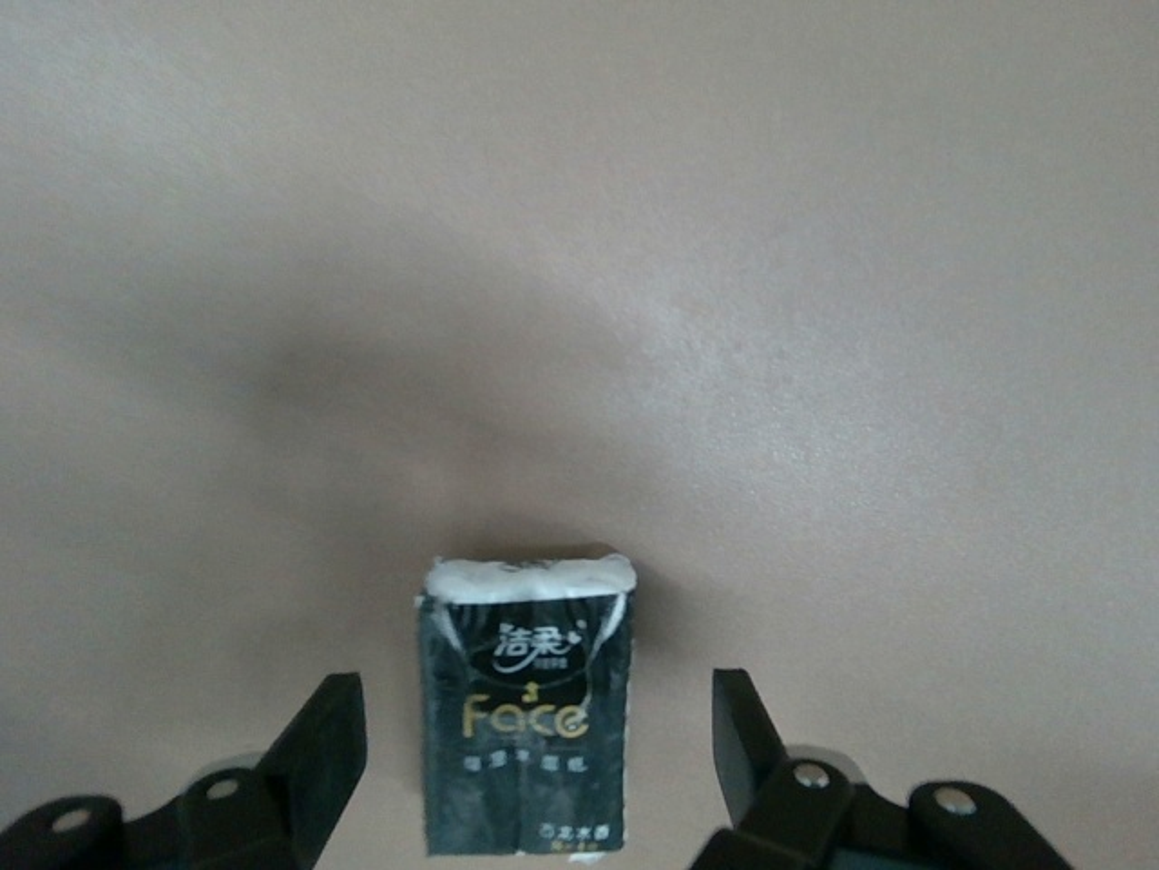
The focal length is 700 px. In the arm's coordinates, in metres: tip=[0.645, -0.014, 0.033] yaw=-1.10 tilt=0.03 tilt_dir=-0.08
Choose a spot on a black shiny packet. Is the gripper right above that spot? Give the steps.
Black shiny packet: pixel (527, 689)
Going straight down, the gripper lands at: (538, 680)
Error right in the picture ≈ -0.004 m
Error up in the picture ≈ -0.003 m
Picture right, in the arm's axes = (cos(yaw), sin(yaw)) = (cos(-1.10), sin(-1.10)) = (0.454, -0.891)
Picture up, in the arm's axes = (-sin(yaw), cos(yaw)) = (0.891, 0.454)
Move = error right * picture right + error up * picture up = -0.004 * (0.454, -0.891) + (-0.003) * (0.891, 0.454) = (-0.004, 0.002) m
New position = tip + move = (0.645, -0.014) + (-0.004, 0.002) = (0.641, -0.012) m
Distance to move = sqrt((-0.004)^2 + 0.002^2) = 0.004 m
Lined up (within 0.02 m)? 0.004 < 0.02, so yes
